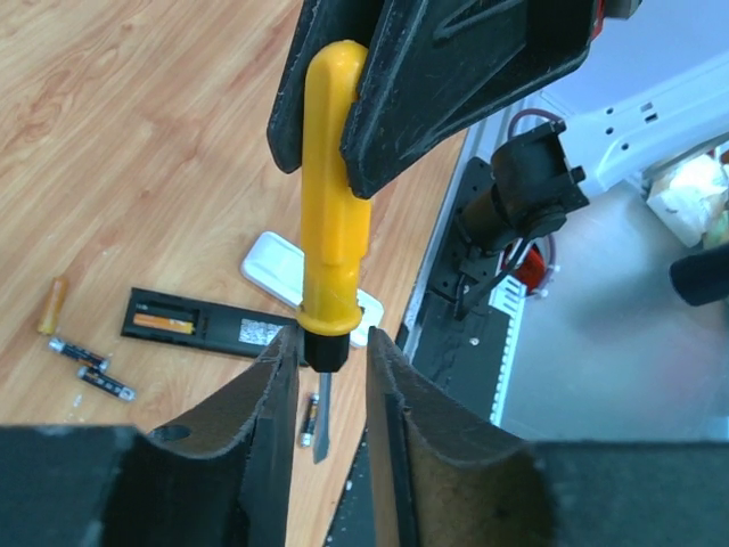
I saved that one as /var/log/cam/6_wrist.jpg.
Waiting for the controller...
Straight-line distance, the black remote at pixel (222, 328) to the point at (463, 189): 33.1cm.
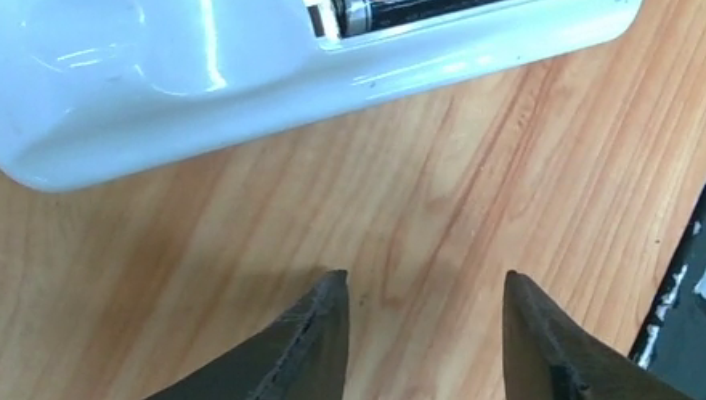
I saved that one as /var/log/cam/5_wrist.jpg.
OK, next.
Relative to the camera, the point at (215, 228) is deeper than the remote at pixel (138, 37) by 3.0cm.
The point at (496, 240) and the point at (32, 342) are 10.0cm apart.
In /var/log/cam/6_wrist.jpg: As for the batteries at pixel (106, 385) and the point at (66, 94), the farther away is the point at (66, 94).
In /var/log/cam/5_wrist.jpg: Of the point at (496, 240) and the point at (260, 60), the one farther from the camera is the point at (496, 240).
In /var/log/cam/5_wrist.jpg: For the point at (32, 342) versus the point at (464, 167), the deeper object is the point at (464, 167).
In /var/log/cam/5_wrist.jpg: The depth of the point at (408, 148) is 15.4cm.
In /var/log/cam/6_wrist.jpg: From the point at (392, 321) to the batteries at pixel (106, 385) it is 25.5cm.
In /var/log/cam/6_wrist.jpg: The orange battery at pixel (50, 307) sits 34.0cm from the camera.
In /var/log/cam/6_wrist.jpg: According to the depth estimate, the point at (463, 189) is 58.0cm from the camera.
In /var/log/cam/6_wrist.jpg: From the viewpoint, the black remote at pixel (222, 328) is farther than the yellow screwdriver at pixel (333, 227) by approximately 26.7cm.
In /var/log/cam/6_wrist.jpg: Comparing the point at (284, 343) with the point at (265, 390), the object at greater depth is the point at (284, 343).
